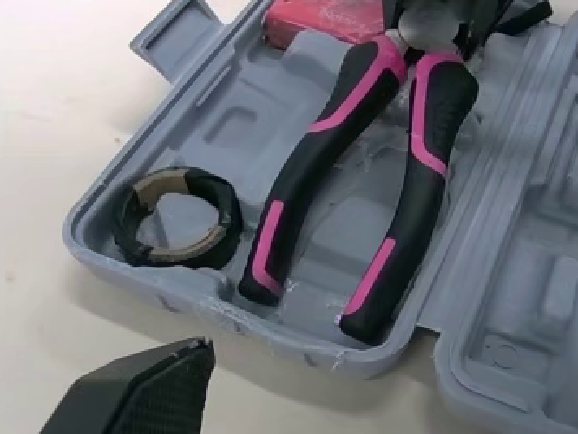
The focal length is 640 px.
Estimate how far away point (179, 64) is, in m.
0.255
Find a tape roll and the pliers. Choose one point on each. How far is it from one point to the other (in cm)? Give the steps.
Tape roll: at (133, 226), depth ≈ 21.3 cm
Pliers: at (414, 160), depth ≈ 20.7 cm
Difference in the image plane ≈ 9.6 cm
Depth difference = 21.3 - 20.7 = 0.6 cm
Distance = √(difference in the image plane² + depth difference²) = √(9.6² + 0.6²) = 9.6 cm
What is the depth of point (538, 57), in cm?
26.4
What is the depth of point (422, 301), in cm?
19.5
